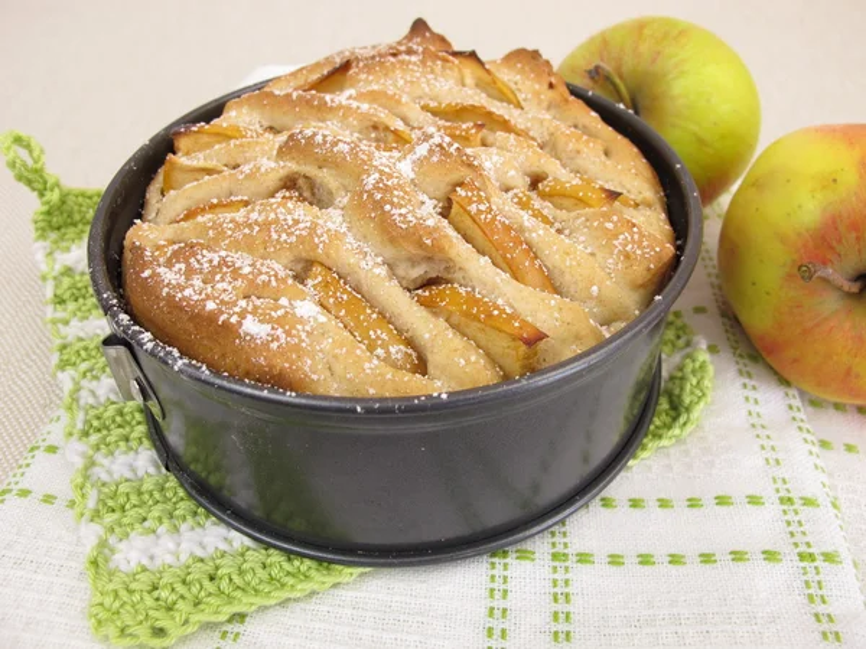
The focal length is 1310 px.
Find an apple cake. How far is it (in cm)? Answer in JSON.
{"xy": [396, 224], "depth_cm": 37.9}
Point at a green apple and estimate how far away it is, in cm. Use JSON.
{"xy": [677, 93], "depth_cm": 51.4}
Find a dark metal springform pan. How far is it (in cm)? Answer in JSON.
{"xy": [391, 443], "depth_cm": 36.1}
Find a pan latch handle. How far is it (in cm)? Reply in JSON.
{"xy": [130, 375], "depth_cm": 40.3}
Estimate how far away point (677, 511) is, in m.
0.41
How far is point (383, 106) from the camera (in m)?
0.43
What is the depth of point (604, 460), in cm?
41.3
